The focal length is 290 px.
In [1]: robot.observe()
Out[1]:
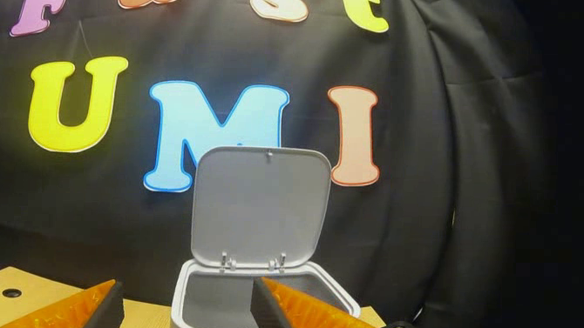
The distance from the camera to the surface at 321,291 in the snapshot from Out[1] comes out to three hundred sixty-eight millimetres.
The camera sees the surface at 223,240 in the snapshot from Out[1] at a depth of three hundred seventy-two millimetres.
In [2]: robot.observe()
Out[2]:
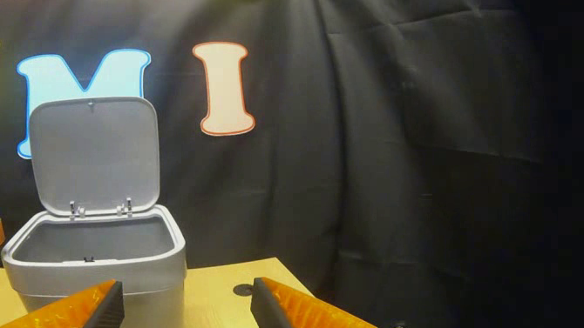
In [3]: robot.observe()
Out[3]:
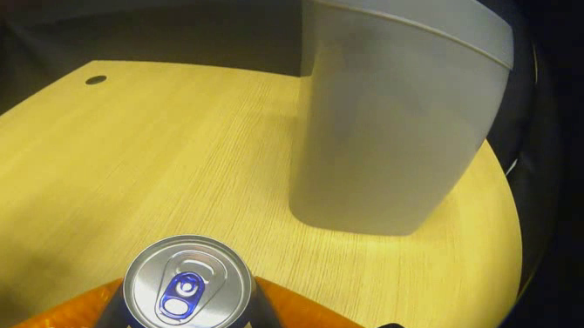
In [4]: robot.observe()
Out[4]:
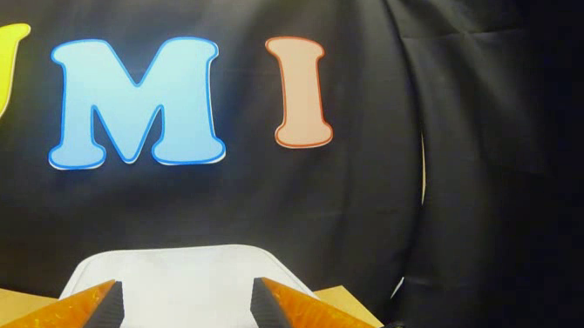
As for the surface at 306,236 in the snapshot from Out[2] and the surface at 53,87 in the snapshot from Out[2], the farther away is the surface at 306,236 in the snapshot from Out[2].
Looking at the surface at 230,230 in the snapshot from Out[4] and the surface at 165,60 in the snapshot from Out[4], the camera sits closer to the surface at 165,60 in the snapshot from Out[4].
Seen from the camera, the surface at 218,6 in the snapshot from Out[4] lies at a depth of five hundred forty-one millimetres.
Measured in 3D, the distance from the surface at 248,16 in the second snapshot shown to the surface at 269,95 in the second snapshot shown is three hundred two millimetres.
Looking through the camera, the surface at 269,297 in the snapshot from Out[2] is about one hundred twenty-eight millimetres away.
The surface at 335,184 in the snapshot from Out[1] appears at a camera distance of seven hundred twenty-nine millimetres.
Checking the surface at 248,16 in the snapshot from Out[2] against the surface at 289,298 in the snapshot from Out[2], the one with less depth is the surface at 289,298 in the snapshot from Out[2].
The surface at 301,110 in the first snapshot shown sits seven hundred seventeen millimetres from the camera.
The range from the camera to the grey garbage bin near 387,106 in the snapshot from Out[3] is one hundred ninety-six millimetres.
